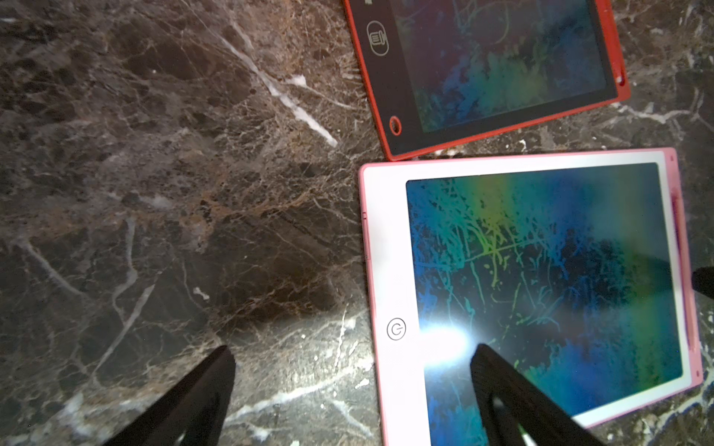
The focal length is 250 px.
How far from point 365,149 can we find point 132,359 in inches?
6.31

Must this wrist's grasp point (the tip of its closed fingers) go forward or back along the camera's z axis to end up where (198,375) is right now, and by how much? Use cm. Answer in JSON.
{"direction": "back", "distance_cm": 1.8}

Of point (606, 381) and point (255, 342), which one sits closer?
point (255, 342)

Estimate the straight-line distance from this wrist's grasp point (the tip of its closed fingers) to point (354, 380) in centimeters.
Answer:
6.5

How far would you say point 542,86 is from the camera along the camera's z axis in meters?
0.185

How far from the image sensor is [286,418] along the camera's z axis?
137 mm

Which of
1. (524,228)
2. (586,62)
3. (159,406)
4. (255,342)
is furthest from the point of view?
(586,62)

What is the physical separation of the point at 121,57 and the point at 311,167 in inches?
4.22

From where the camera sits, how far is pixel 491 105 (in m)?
0.174

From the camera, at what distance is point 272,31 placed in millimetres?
145

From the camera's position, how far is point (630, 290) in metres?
0.195

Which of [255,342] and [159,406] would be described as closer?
[159,406]

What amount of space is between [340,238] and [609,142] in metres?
0.236

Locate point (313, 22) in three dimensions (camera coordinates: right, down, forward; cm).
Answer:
(-2.3, -11.0, 15.1)

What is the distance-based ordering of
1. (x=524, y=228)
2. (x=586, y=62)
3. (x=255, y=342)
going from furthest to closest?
1. (x=586, y=62)
2. (x=524, y=228)
3. (x=255, y=342)

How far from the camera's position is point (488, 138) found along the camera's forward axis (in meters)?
0.177

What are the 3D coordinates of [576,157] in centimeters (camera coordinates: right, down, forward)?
(17.1, -4.3, 18.9)

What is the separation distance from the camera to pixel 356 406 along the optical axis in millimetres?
146

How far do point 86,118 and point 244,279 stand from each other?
0.349ft

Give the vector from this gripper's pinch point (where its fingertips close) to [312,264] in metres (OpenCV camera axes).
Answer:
(-0.023, -0.025, 0.050)

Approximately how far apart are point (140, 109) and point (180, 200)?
47 mm

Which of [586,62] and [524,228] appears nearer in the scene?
[524,228]

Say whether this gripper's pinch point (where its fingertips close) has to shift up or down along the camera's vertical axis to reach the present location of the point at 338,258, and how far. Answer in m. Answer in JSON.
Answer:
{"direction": "up", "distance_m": 0.028}

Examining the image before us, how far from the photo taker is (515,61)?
180mm

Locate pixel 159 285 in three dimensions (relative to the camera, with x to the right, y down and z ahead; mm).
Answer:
(-98, 32, 127)

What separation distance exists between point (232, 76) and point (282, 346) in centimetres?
14.3

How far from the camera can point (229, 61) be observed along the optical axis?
0.456 ft
